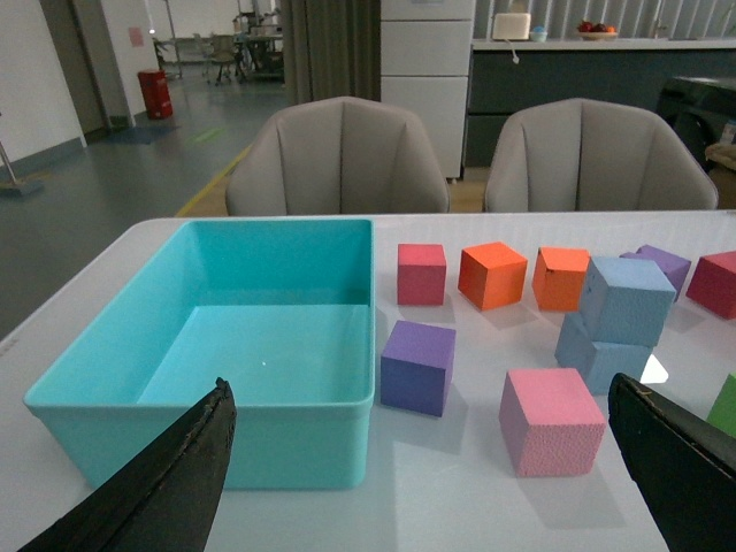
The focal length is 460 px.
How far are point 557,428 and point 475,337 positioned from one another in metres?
0.198

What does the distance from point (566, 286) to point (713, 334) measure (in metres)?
0.176

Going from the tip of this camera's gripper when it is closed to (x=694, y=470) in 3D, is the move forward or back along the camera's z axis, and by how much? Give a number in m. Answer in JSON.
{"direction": "back", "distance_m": 0.025}

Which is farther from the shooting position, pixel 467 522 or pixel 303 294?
pixel 303 294

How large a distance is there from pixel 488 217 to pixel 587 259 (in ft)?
1.014

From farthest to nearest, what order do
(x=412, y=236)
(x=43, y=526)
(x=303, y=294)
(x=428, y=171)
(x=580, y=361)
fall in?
(x=428, y=171), (x=412, y=236), (x=303, y=294), (x=580, y=361), (x=43, y=526)

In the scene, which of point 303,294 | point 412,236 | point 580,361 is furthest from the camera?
point 412,236

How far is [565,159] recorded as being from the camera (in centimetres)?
101.0

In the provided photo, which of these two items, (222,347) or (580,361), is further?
(222,347)

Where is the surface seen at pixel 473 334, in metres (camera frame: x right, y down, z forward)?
(0.123, 0.060, 0.536)

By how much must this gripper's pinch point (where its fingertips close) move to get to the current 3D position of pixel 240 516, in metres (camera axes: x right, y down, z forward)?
(-0.104, 0.154, 0.239)

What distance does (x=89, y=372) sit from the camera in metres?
0.367

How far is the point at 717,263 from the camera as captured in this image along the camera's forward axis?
1.811 ft

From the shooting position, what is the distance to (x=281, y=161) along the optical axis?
994 mm

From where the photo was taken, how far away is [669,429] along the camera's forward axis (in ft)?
0.267

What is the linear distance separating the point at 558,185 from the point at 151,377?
902mm

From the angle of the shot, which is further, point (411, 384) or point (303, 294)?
point (303, 294)

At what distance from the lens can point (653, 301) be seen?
0.391 m

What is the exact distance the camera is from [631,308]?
1.305 feet

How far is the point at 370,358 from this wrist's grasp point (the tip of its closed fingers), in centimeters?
23.6

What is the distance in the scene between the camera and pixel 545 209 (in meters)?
1.024

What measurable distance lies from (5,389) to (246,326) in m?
0.246

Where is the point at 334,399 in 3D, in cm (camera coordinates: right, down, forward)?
(-3.3, 11.3, 44.3)

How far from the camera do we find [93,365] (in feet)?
1.228

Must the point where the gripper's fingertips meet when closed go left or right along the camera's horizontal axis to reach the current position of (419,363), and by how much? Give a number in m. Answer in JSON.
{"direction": "right", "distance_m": 0.035}

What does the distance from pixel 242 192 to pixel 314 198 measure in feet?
0.529

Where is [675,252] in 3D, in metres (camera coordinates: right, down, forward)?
(0.489, -0.049, 0.724)
